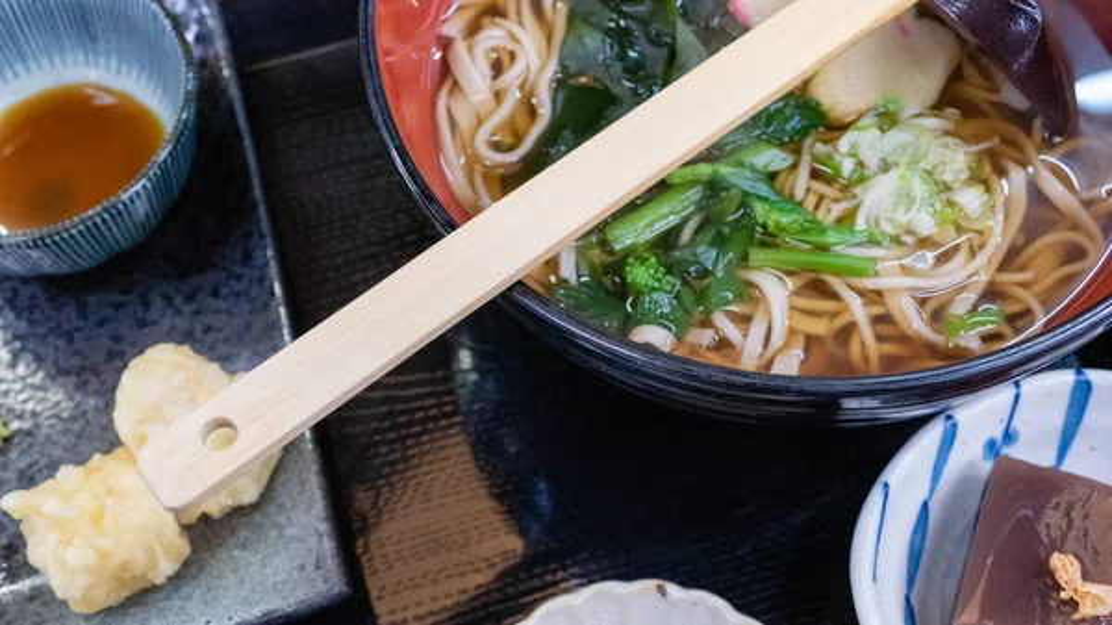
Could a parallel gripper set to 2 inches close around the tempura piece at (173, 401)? Yes
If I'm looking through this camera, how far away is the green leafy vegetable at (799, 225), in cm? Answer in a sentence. The camera sees the green leafy vegetable at (799, 225) at a depth of 39.7 centimeters.
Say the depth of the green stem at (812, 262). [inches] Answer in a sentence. The estimated depth of the green stem at (812, 262) from the camera is 15.7 inches.
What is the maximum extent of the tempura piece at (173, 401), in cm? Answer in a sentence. The actual length of the tempura piece at (173, 401) is close to 4.6 centimeters.
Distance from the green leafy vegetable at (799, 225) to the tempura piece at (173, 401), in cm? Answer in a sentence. The segment joining the tempura piece at (173, 401) and the green leafy vegetable at (799, 225) has a length of 16.2 centimeters.
